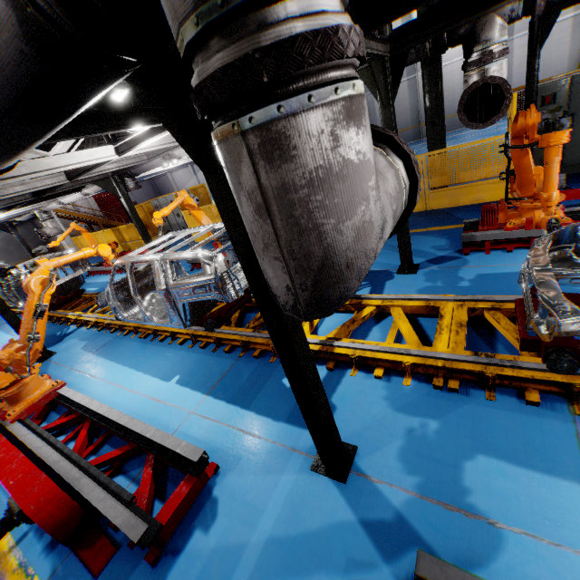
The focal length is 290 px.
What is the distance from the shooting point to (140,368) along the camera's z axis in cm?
540

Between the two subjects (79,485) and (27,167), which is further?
(27,167)

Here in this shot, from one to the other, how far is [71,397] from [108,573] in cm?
278

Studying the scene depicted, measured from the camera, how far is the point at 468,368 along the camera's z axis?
3039 millimetres

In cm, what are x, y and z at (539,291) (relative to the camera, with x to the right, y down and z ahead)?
(228, 1, 265)

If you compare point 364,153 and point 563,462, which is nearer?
point 364,153

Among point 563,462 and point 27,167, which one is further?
point 27,167

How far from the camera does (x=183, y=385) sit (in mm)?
4570

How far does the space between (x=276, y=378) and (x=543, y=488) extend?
2.84 m

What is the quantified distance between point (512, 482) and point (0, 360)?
6718mm

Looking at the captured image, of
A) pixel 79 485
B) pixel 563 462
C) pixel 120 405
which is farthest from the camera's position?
pixel 120 405

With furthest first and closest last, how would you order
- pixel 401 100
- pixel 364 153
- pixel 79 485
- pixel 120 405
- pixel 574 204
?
pixel 401 100
pixel 574 204
pixel 120 405
pixel 79 485
pixel 364 153

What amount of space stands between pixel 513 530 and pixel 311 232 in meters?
2.68

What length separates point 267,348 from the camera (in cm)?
462

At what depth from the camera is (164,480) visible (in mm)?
3209

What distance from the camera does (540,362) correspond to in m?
2.85

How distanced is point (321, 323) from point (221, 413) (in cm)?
211

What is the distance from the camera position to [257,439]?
3307 millimetres

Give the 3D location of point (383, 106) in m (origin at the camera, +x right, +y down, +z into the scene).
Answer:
(1.39, -2.71, 4.29)

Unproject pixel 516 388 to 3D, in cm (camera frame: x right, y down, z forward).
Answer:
(229, 99, 293)

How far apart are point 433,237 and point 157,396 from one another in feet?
20.8

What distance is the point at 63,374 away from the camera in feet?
20.0

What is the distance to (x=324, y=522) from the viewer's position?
95.3 inches
